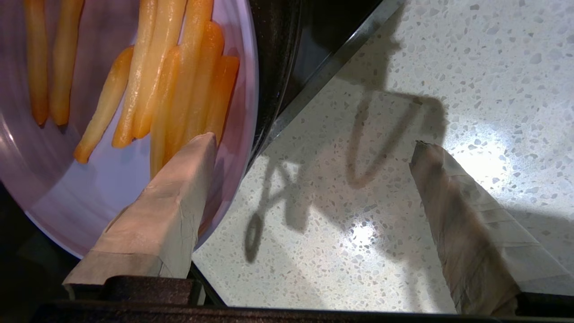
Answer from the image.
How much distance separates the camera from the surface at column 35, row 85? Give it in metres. Somewhere near 0.178 m.
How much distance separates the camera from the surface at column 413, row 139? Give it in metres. Somewhere near 0.167 m.
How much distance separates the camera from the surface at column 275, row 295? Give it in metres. Somewhere near 0.230 m.
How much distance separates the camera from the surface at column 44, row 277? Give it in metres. Somewhere near 0.203 m.
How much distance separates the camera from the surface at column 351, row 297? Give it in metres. Somewhere near 0.207 m.
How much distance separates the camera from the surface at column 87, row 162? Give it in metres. Somewhere near 0.177 m.
